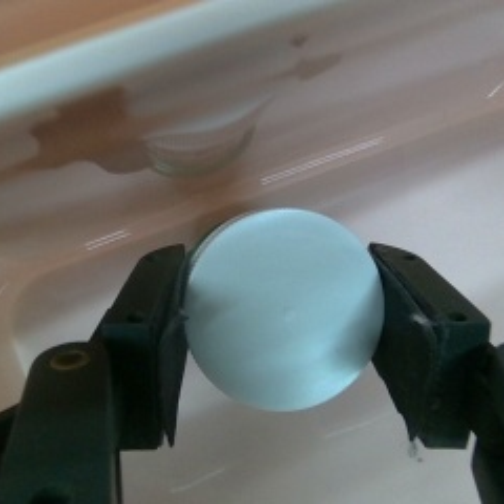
Would the frosted white ball go between two walls 20 millimeters apart? True or false?
False
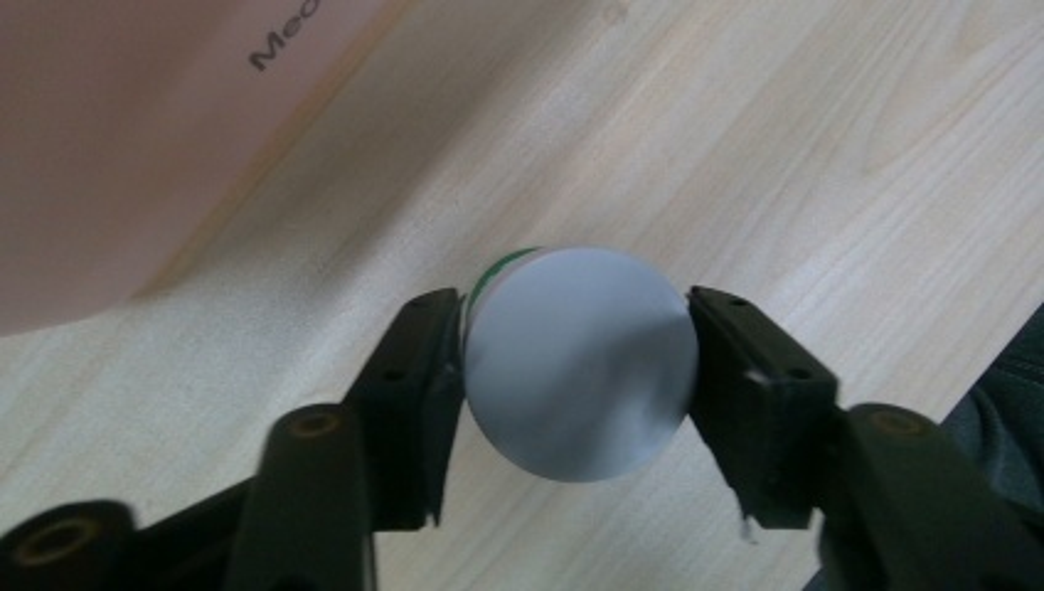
Would the round container at (582,350) go between two walls 86 millimeters apart? True or false?
True
